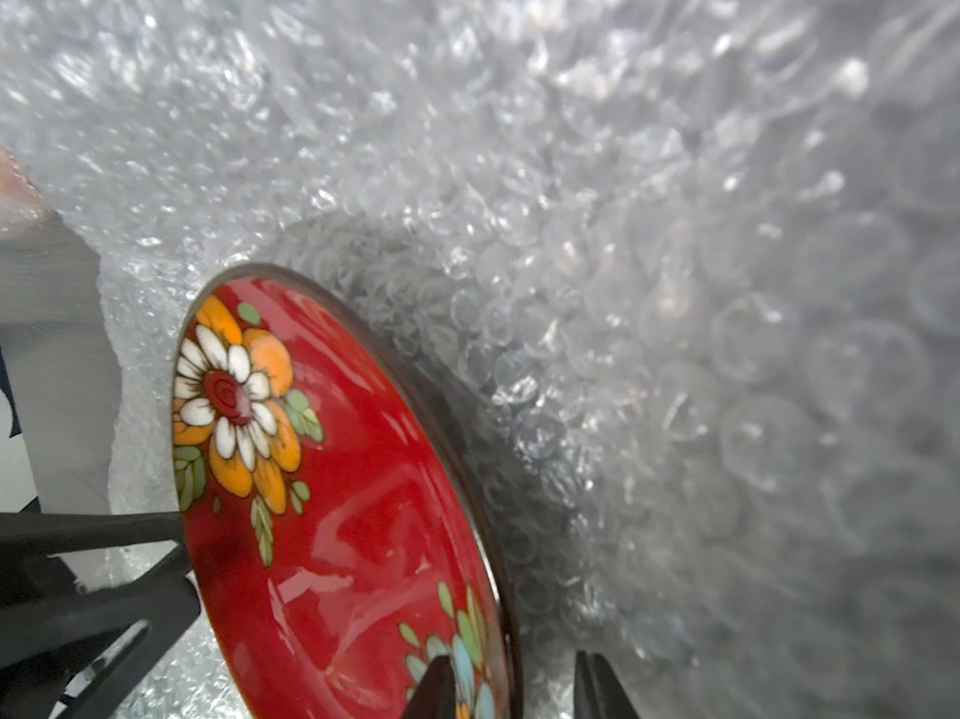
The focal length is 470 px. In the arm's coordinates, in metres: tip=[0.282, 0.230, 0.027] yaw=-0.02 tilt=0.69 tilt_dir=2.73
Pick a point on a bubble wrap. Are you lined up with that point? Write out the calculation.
Bubble wrap: pixel (780, 260)
Spot straight below the gripper: (536, 673)
Gap right in the image ≈ 0.035 m
Gap up in the image ≈ 0.075 m
Image right, in the arm's axes = (cos(yaw), sin(yaw)) = (cos(-0.02), sin(-0.02)) = (1.000, -0.020)
Image up, in the arm's axes = (-sin(yaw), cos(yaw)) = (0.020, 1.000)
Move = gap right × image right + gap up × image up = 0.035 × (1.000, -0.020) + 0.075 × (0.020, 1.000) = (0.037, 0.074) m
Target = tip + move = (0.282, 0.230) + (0.037, 0.074) = (0.319, 0.304) m
Distance to move = √(0.037² + 0.074²) = 0.083 m
Lined up (within 0.02 m)? 0.083 ≥ 0.02, so no
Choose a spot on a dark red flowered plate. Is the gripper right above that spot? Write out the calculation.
Dark red flowered plate: pixel (337, 542)
Spot straight below the gripper: (536, 673)
Gap right in the image ≈ -0.076 m
Gap up in the image ≈ 0.002 m
Image right, in the arm's axes = (cos(yaw), sin(yaw)) = (cos(-0.02), sin(-0.02)) = (1.000, -0.020)
Image up, in the arm's axes = (-sin(yaw), cos(yaw)) = (0.020, 1.000)
Move = gap right × image right + gap up × image up = -0.076 × (1.000, -0.020) + 0.002 × (0.020, 1.000) = (-0.076, 0.004) m
Target = tip + move = (0.282, 0.230) + (-0.076, 0.004) = (0.206, 0.234) m
Distance to move = √((-0.076)² + 0.004²) = 0.076 m
Lined up (within 0.02 m)? 0.076 ≥ 0.02, so no
